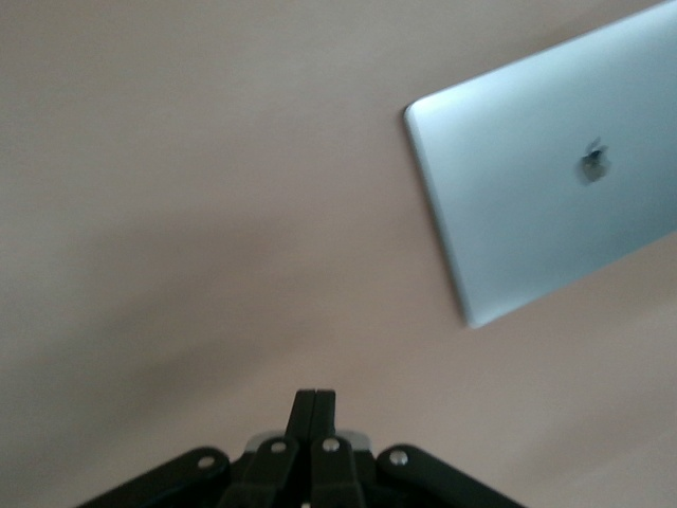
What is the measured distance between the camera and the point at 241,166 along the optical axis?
307 millimetres

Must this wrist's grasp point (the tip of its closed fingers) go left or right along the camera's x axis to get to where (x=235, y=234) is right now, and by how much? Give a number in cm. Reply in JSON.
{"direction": "left", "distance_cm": 7.2}

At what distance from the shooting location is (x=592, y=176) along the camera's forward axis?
378mm

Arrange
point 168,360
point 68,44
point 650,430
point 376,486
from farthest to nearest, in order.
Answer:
point 650,430 > point 168,360 > point 68,44 > point 376,486

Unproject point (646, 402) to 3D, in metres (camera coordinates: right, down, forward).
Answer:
(0.362, 0.171, 0.482)

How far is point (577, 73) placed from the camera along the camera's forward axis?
0.348 metres

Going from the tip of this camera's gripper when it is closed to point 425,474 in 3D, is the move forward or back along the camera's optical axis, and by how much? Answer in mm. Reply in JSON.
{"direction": "back", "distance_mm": 63}

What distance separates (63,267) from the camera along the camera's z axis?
29.5cm

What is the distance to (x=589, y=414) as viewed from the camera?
463mm

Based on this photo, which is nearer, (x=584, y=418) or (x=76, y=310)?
(x=76, y=310)

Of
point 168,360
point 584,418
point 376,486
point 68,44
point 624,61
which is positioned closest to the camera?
point 376,486

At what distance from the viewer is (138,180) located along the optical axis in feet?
0.958

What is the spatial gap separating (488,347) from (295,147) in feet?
0.873

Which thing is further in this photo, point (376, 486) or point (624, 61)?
point (624, 61)

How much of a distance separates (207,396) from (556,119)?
38.4cm

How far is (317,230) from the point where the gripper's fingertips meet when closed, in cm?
18.9

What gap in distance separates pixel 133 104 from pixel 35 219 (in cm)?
10.6

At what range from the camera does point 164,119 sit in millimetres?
286

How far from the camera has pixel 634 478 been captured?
512 millimetres

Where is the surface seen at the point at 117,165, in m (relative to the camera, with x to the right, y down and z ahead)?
(-0.158, -0.065, 0.286)

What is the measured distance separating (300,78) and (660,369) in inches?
20.05

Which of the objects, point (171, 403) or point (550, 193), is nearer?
point (171, 403)

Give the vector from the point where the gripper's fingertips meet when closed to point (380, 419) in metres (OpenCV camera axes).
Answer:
(0.047, 0.093, 0.231)

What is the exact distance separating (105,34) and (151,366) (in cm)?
24.2

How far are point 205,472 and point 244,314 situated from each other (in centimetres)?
23.6

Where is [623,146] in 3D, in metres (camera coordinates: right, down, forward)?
(0.262, -0.104, 0.378)

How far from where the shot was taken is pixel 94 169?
284 mm
